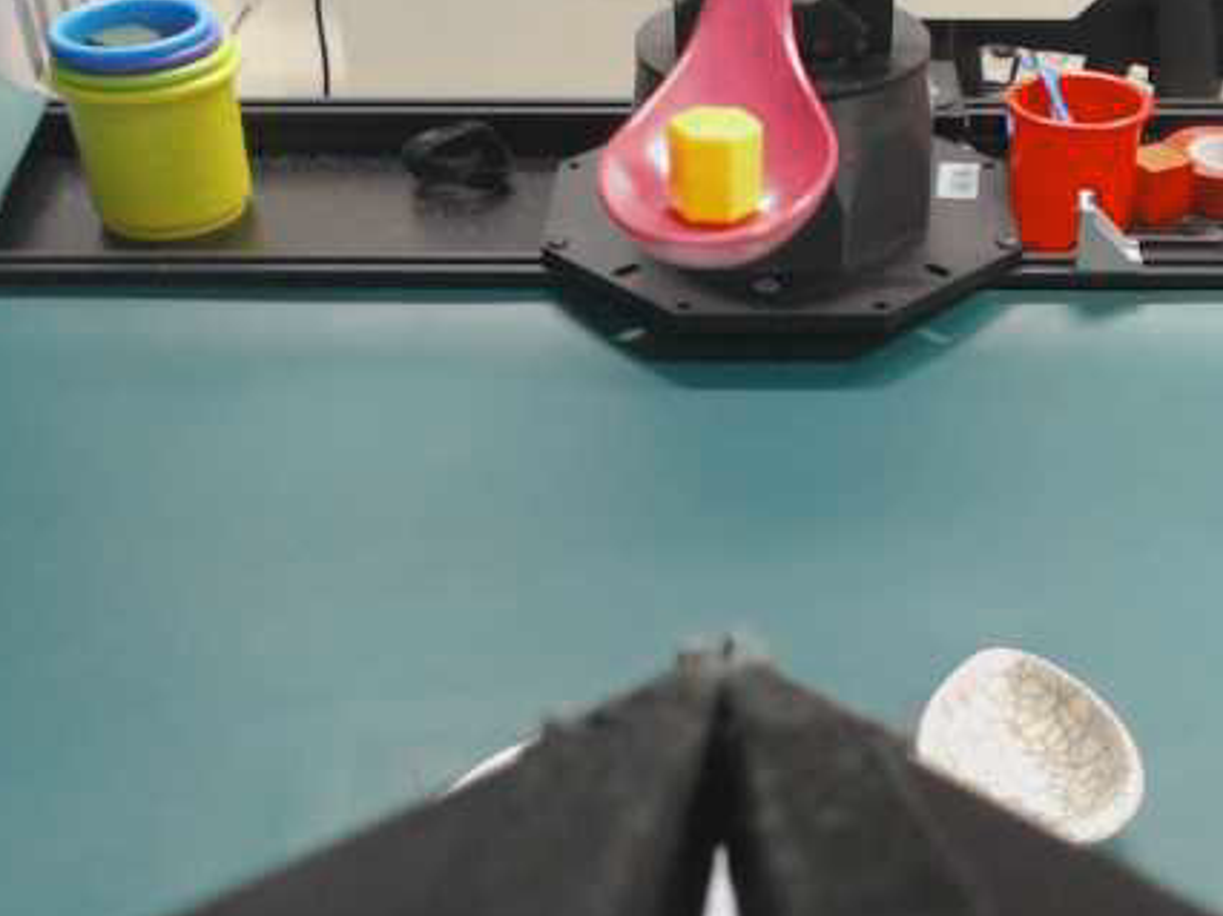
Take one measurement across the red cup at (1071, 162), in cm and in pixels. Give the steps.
Actual size: about 5.2 cm
Edge pixels: (1011, 162), (1135, 162)
Apparent size = 1135 - 1011 = 124 px
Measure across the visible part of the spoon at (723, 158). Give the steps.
Actual size: about 9.6 cm
Edge pixels: (664, 260), (795, 37)
Apparent size = sqrt((795 - 664)^2 + (260 - 37)^2) = 259 px
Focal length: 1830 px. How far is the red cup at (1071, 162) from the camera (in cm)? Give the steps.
Depth = focal length * actual size / apparent size = 1830 * 5.2 / 124 = 76.7 cm
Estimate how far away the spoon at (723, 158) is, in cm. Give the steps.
Depth = focal length * actual size / apparent size = 1830 * 9.6 / 259 = 67.8 cm
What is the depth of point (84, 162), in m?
0.79
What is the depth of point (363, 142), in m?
0.87
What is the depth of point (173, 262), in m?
0.77
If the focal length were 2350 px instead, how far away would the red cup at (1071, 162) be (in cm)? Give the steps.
Depth = focal length * actual size / apparent size = 2350 * 5.2 / 124 = 98.5 cm
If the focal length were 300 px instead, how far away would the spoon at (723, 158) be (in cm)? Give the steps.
Depth = focal length * actual size / apparent size = 300 * 9.6 / 259 = 11.1 cm
